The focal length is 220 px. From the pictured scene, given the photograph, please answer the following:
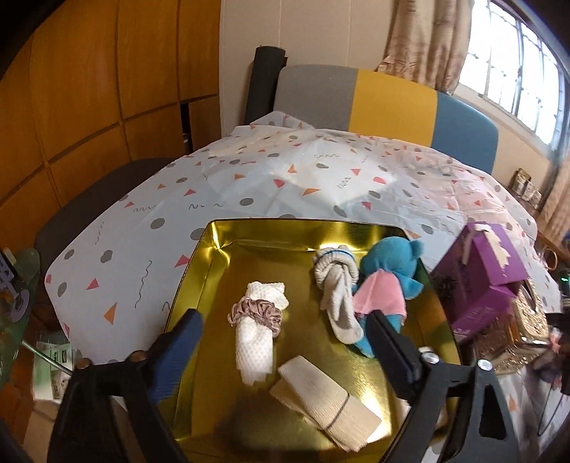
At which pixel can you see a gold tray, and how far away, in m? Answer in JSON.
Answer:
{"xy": [203, 281], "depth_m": 0.267}

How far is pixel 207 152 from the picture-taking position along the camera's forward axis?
2.166 feet

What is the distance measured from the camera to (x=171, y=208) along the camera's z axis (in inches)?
15.78

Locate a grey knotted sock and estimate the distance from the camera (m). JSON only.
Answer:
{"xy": [337, 285], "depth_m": 0.203}

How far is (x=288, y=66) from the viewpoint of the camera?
32.36 inches

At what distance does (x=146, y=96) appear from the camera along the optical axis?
68.6 centimetres

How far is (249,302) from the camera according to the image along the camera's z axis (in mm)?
204

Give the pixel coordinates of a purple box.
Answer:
(481, 278)

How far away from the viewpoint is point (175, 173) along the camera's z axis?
534mm

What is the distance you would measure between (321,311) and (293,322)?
0.036 meters

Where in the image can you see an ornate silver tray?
[517,342]

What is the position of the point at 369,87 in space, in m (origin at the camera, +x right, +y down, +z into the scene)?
(0.381, -0.709, 0.715)

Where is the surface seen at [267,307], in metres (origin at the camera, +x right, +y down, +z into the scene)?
(-0.015, 0.056, 0.204)

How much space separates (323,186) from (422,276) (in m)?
0.275

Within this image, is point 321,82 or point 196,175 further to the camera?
point 321,82

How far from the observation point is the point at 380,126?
2.560 ft

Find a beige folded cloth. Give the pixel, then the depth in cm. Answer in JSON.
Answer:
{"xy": [321, 392], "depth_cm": 15.5}

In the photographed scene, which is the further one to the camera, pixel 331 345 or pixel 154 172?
pixel 154 172

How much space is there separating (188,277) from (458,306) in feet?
0.983

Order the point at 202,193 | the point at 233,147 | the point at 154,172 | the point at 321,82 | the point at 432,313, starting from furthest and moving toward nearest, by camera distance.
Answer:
the point at 321,82, the point at 233,147, the point at 154,172, the point at 202,193, the point at 432,313

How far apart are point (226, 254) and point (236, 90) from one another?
1347mm

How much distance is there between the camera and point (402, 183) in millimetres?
550

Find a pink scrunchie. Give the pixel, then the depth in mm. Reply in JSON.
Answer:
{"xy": [257, 311], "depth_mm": 202}
